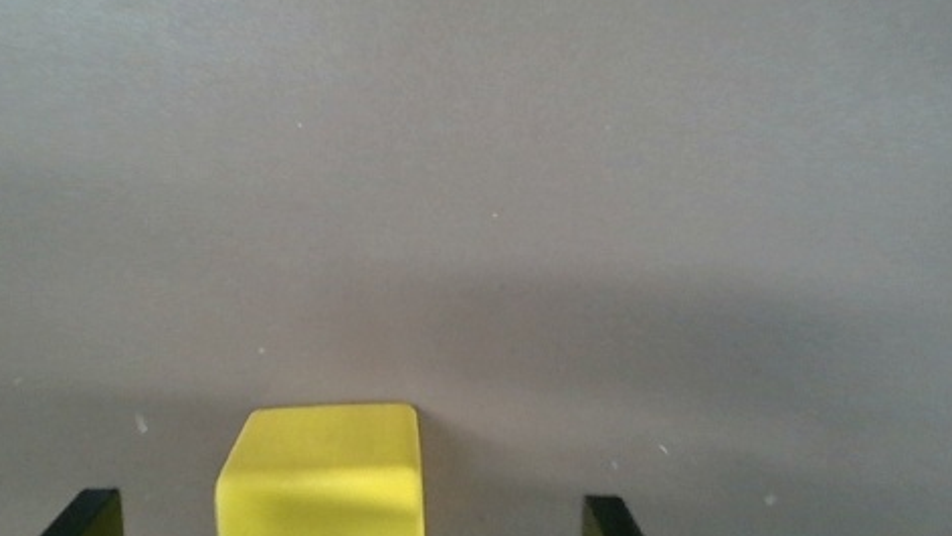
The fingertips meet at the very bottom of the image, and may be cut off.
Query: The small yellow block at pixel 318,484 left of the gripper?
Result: Yes.
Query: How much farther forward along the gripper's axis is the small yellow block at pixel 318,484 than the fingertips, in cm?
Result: 2.5 cm.
